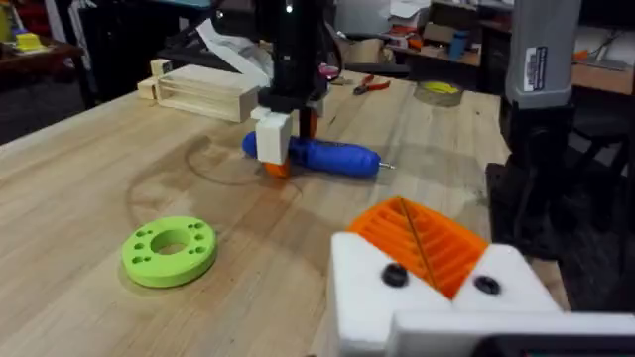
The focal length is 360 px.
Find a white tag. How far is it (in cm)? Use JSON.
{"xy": [534, 67], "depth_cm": 36.8}
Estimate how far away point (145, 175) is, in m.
0.499
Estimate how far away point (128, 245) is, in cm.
35.7
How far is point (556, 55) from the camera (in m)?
0.359
